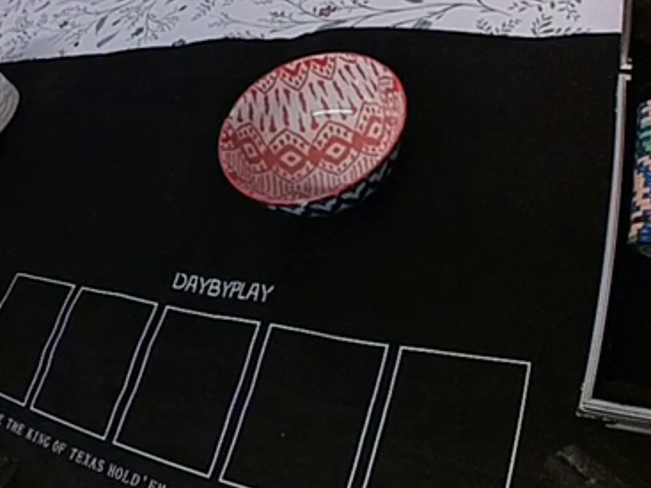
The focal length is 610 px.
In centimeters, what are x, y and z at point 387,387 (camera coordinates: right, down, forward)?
(3.3, 7.5, 31.2)

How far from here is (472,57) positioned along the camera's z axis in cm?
41.2

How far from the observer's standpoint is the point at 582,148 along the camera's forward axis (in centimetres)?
34.9

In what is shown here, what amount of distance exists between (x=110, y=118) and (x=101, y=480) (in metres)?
0.31

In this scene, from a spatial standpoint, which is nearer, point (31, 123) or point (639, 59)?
point (639, 59)

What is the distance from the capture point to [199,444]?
12.74 inches

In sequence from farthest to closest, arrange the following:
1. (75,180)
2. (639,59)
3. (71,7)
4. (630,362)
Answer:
(71,7) → (75,180) → (639,59) → (630,362)

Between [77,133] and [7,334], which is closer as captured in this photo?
[7,334]

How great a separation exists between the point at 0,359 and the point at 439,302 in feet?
1.02

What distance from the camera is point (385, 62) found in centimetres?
43.3

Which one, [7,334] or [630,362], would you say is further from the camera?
[7,334]

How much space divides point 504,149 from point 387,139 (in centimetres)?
7.4

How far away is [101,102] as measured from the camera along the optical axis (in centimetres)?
51.7

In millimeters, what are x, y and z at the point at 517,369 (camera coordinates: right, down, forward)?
(98, 65, 297)

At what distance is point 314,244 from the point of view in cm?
37.1

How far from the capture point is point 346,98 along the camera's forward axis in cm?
39.2

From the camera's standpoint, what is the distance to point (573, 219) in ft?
1.08

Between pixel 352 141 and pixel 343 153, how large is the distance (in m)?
0.01

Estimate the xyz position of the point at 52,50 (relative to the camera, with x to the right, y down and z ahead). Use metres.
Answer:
(-0.308, -0.215, 0.610)

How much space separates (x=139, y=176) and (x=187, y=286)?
11.7 centimetres

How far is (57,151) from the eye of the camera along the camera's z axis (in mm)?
501

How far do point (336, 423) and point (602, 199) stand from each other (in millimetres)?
196

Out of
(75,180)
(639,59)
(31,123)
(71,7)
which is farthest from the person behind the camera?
(71,7)
